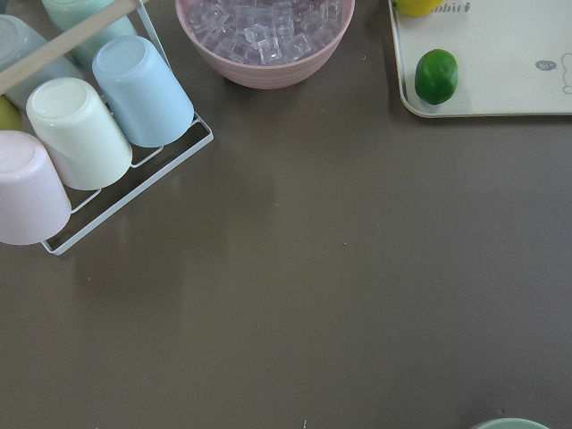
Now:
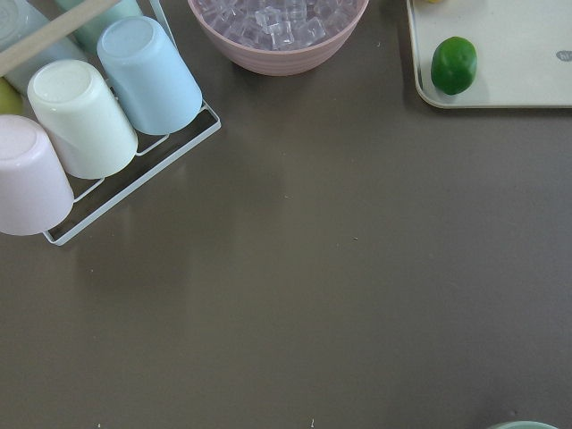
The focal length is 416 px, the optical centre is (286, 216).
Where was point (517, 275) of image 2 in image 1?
[502, 277]
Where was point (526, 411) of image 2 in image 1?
[513, 409]
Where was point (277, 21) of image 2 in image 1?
[265, 37]
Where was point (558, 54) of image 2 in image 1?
[537, 63]
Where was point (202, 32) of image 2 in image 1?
[194, 48]
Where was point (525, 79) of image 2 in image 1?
[506, 89]
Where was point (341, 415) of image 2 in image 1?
[332, 416]
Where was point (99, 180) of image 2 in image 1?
[96, 191]
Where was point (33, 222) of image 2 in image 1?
[32, 232]
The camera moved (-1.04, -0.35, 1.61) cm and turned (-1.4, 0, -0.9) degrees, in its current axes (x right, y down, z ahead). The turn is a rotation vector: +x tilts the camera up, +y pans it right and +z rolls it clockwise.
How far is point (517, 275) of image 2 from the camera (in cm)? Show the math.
Same point in image 1: (502, 277)
Lens distortion: small
Corrected for the turn = (502, 277) rotated by (1.4, 0, 0.9) degrees = (500, 270)
Disparity in x = 500 - 517 = -17 px
Pixels from centre = 500 - 286 = 214 px
Depth = (focal length * move right - pixels from centre * move ahead) / disparity = (416 * (-1.04) - 214 * 1.61) / (-17) = (-432.64 - 344.54) / (-17) = -777.18 / (-17) = 45.7 cm
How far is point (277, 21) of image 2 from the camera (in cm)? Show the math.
Same point in image 1: (265, 37)
Lens distortion: small
Corrected for the turn = (265, 37) rotated by (1.4, 0, 0.9) degrees = (268, 25)
Disparity in x = 268 - 277 = -9 px, too small to triangulate
Depth by eye: about 45.6 cm
